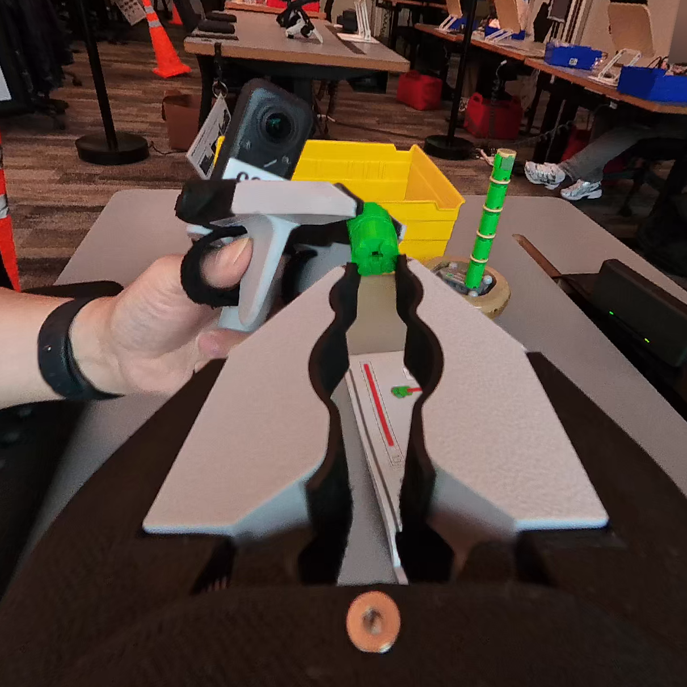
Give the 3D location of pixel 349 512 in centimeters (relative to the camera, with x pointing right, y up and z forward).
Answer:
(0.7, -10.7, 31.1)

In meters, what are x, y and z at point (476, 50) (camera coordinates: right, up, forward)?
(1.072, 2.340, 3.334)

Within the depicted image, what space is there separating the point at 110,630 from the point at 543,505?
5.7cm

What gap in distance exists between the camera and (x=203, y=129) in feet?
4.742

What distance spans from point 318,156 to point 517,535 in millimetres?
649

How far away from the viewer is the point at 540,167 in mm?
2680

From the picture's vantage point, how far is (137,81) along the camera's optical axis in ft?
14.239

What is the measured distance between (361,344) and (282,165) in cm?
21.2

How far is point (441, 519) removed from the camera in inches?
2.90

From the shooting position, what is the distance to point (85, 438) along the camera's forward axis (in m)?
0.358

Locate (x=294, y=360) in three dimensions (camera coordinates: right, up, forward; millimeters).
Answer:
(-9, -3, 95)

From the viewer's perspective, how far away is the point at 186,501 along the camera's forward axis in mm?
72

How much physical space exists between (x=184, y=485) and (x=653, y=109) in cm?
234.8

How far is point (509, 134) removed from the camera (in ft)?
12.050

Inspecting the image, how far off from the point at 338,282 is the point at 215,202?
10.4 centimetres

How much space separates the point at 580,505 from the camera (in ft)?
0.215

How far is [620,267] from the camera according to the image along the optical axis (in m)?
0.480
